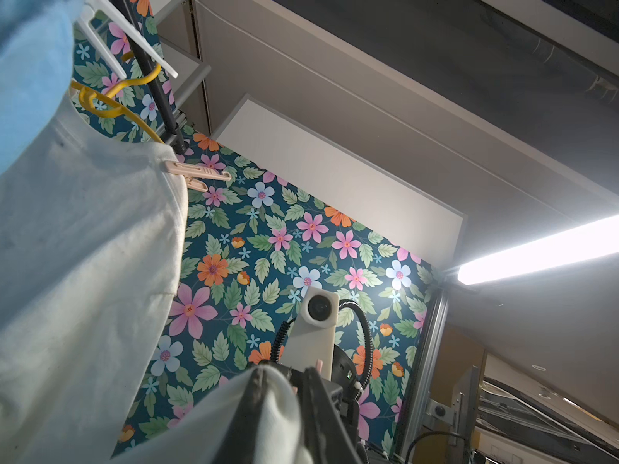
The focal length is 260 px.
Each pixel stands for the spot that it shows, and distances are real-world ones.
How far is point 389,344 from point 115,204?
77.3 centimetres

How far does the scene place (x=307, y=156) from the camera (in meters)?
1.015

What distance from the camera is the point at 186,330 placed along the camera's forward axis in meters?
0.647

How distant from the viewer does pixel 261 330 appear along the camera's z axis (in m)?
0.699

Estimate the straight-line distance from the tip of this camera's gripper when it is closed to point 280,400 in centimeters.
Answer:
1.9

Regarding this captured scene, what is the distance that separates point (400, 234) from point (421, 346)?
36.1 cm

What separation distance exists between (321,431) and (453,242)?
3.671 ft

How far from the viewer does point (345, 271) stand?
32.74 inches

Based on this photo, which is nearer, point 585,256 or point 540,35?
point 585,256

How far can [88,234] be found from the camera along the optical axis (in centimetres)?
22.3

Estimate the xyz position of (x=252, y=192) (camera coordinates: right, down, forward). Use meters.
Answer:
(-0.189, -0.119, 0.832)

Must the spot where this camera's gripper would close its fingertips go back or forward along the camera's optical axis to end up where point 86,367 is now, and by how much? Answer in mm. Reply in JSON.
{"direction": "forward", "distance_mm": 100}

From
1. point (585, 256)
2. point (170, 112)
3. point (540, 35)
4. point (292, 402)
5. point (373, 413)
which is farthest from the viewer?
point (540, 35)

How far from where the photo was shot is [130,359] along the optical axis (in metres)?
0.198

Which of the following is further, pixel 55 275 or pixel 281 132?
pixel 281 132

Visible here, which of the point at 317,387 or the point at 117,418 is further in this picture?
the point at 117,418

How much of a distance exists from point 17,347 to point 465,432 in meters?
0.799

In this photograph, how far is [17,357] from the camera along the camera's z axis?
0.555 feet

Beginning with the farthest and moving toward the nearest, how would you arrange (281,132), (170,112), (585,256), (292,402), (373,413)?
(281,132) > (373,413) > (585,256) > (170,112) > (292,402)

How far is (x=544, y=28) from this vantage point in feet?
3.956

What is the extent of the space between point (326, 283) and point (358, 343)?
0.602 ft

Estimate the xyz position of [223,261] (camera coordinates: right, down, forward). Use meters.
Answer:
(-0.253, 0.079, 0.730)

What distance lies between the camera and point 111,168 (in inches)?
10.18

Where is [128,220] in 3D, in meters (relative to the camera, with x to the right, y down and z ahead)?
(-0.173, -0.010, 0.234)

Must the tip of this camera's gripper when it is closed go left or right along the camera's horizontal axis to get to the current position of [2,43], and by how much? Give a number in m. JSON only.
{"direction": "left", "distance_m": 0.107}

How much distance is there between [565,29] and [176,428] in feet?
5.838

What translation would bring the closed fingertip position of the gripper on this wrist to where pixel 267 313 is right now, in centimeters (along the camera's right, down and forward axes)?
(-11.3, 16.3, 62.3)
